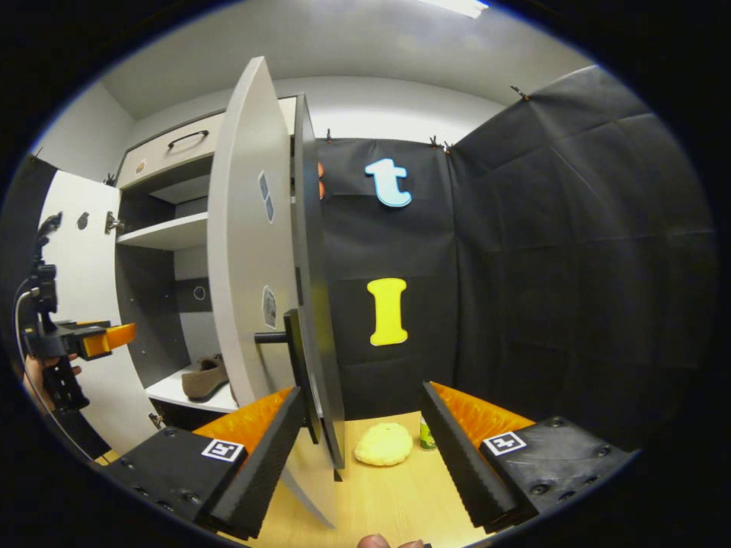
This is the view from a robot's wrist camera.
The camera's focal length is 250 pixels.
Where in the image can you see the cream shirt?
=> no cream shirt in view
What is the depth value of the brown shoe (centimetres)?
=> 44
